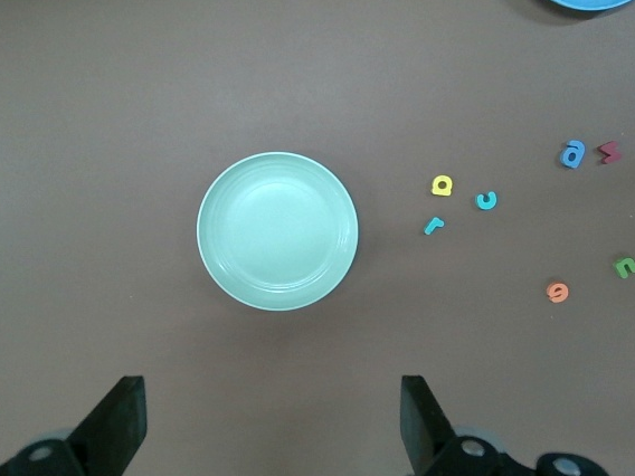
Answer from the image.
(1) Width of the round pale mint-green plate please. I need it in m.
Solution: Around 0.197 metres
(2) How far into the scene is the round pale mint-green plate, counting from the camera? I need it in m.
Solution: Around 0.550 metres
